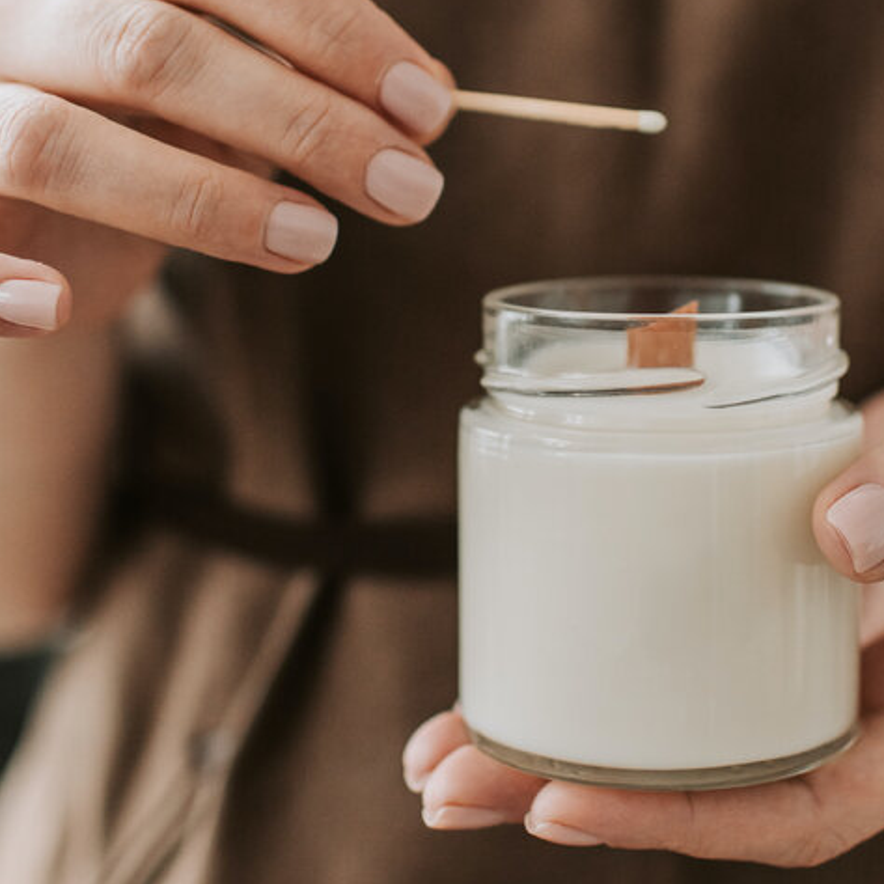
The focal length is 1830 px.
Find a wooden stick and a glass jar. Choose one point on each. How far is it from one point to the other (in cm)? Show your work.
Wooden stick: at (560, 110), depth ≈ 31.5 cm
Glass jar: at (655, 536), depth ≈ 32.0 cm
Difference across the image ≈ 7.6 cm
Depth difference = 32.0 − 31.5 = 0.5 cm
Total distance = √(difference across the image² + depth difference²) = √(7.6² + 0.5²) = 7.6 cm
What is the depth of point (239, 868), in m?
0.424
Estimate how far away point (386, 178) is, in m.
0.304
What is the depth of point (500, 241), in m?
0.424
